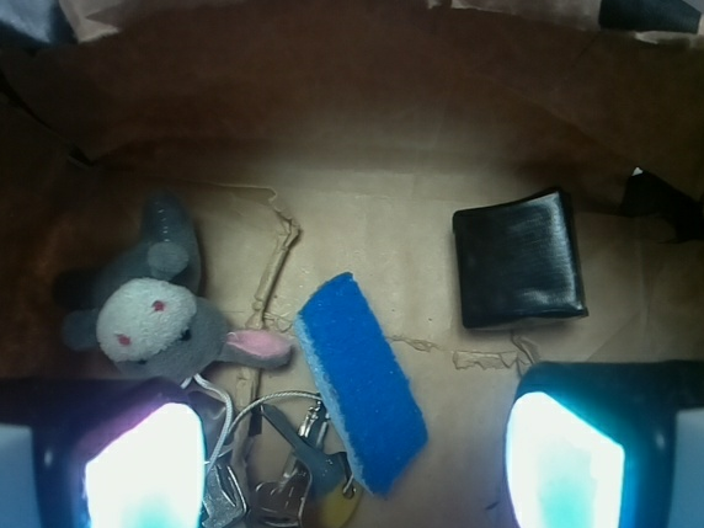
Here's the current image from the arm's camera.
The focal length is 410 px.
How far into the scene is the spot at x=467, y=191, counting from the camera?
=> Relative to the camera, the spot at x=467, y=191 sits at a depth of 0.176 m.
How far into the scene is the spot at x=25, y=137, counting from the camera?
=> Relative to the camera, the spot at x=25, y=137 sits at a depth of 0.133 m.
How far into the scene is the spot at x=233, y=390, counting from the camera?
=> Relative to the camera, the spot at x=233, y=390 sits at a depth of 0.153 m.
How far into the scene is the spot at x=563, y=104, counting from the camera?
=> Relative to the camera, the spot at x=563, y=104 sits at a depth of 0.128 m.
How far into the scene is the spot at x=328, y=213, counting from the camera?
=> Relative to the camera, the spot at x=328, y=213 sits at a depth of 0.176 m.
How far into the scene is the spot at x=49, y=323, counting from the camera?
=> Relative to the camera, the spot at x=49, y=323 sits at a depth of 0.157 m.
